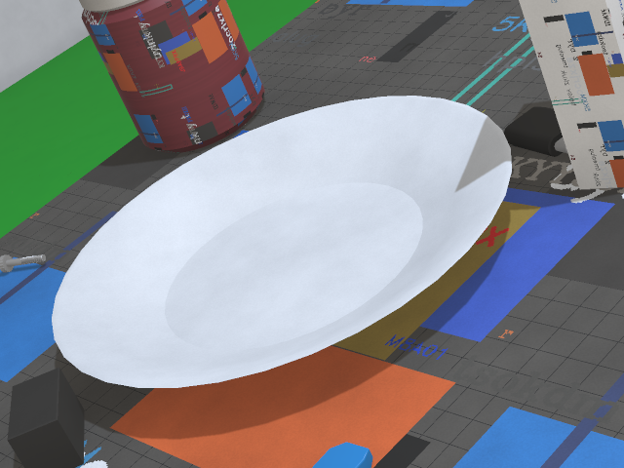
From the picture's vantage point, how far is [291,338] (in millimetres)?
591

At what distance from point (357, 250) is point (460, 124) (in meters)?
0.083

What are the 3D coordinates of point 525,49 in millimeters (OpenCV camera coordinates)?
(117, -101, 755)

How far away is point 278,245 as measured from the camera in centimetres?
66.4

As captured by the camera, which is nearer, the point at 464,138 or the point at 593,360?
the point at 593,360

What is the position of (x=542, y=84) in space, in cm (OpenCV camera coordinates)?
(11.9, -7.7, 71.2)

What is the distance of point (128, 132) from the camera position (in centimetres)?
272.0

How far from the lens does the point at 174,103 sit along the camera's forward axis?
784 millimetres

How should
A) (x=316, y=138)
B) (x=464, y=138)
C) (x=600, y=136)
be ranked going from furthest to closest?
(x=316, y=138), (x=464, y=138), (x=600, y=136)

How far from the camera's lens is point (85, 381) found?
0.633m

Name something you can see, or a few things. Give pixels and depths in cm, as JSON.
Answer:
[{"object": "plug", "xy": [537, 132], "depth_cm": 65.0}, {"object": "block", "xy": [47, 422], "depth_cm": 56.5}]

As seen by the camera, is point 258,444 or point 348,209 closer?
point 258,444

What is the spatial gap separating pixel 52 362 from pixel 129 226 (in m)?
0.085

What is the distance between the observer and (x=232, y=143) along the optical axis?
733 millimetres

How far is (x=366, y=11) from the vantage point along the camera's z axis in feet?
2.918

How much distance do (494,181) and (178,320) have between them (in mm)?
160

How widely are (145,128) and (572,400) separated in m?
0.382

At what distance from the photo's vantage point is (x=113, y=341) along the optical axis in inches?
24.55
